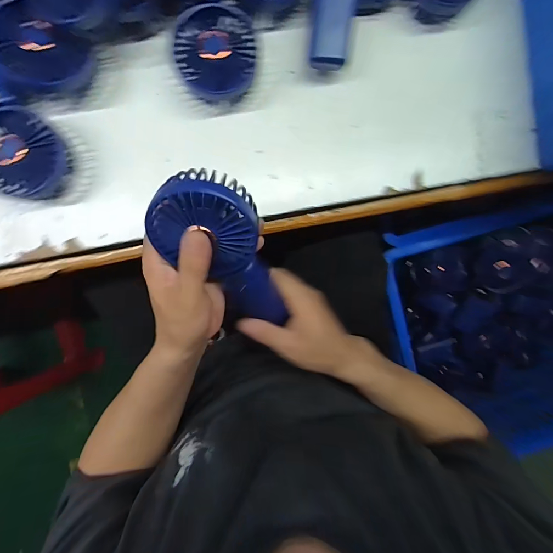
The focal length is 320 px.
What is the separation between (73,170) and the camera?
0.35 meters

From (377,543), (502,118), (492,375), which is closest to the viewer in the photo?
(377,543)

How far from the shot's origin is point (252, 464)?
0.913ft

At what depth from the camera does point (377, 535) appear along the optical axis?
0.21 metres

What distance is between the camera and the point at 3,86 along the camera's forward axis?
0.31m

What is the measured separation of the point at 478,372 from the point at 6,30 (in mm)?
1039

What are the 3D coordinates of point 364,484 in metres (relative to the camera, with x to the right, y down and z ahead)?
(0.068, 0.162, 0.250)

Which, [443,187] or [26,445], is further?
[26,445]

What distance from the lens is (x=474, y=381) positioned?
83.7 cm

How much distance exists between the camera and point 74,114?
0.34 metres

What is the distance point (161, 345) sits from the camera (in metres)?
0.29

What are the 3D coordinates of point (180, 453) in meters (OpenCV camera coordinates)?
(-0.098, 0.181, 0.326)

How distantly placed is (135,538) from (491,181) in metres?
0.51

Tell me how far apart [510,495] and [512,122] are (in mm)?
366

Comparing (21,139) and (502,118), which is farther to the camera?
(502,118)

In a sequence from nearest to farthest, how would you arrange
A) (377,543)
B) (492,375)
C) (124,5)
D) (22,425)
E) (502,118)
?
(377,543)
(124,5)
(502,118)
(492,375)
(22,425)

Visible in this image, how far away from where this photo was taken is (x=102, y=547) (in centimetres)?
23.4

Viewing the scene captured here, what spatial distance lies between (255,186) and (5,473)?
2.56 metres

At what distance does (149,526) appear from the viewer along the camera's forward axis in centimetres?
23.9

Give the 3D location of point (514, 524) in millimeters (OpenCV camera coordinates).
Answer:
(175, 182, 236)

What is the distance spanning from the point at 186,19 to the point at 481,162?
0.35 metres

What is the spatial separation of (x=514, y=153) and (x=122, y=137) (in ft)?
1.44
